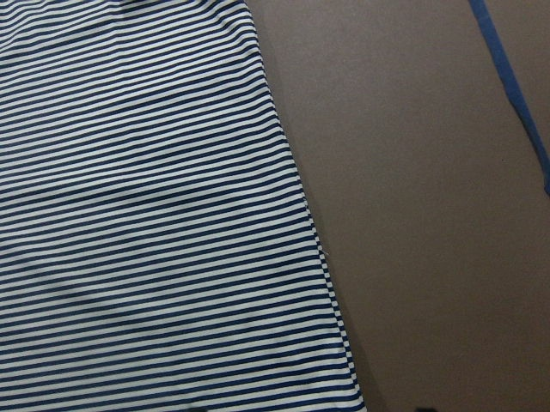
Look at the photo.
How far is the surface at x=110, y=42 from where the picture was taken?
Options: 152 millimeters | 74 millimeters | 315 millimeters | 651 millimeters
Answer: 315 millimeters
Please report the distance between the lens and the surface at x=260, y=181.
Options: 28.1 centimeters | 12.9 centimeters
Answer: 28.1 centimeters
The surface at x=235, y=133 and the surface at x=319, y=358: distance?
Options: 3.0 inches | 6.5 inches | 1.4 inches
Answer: 6.5 inches
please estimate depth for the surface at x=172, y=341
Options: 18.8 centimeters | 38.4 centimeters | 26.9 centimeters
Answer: 26.9 centimeters
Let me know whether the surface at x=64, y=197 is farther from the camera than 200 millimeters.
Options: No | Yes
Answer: Yes
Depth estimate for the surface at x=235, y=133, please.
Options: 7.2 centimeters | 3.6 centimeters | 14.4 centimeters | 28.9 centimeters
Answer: 28.9 centimeters
